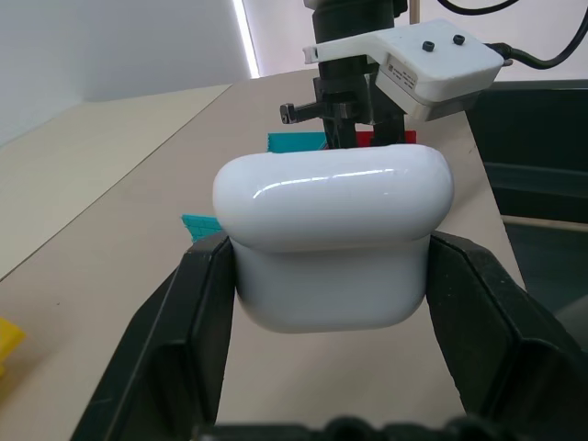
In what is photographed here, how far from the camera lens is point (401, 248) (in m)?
0.085

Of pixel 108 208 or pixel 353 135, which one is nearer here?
pixel 353 135

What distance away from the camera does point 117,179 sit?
43.6cm

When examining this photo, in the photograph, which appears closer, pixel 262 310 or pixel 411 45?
pixel 262 310

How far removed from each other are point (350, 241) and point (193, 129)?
51.2 cm

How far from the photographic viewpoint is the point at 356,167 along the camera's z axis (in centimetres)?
7.5

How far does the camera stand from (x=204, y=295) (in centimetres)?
7.0

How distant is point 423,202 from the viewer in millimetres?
72

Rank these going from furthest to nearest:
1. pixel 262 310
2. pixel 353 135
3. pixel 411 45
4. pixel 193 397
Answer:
pixel 353 135 → pixel 411 45 → pixel 262 310 → pixel 193 397

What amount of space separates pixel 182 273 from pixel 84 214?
361 millimetres

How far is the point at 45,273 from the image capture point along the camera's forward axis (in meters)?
0.300

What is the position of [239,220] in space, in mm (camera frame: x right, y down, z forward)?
(-11, 0, 76)

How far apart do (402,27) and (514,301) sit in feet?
0.491

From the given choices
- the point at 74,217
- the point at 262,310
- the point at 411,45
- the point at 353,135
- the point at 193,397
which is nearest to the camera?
the point at 193,397

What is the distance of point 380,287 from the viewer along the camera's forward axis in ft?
0.290

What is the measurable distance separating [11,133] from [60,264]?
53.4 cm

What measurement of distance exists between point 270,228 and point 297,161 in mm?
16

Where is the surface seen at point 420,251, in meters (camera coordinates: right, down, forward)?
(0.030, 0.007, 0.087)

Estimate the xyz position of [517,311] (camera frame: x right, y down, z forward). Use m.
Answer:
(0.039, 0.016, 0.063)

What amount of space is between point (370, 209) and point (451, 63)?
0.382 feet

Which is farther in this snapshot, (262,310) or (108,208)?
(108,208)

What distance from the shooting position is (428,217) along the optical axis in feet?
0.241

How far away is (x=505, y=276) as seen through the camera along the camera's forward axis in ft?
0.233
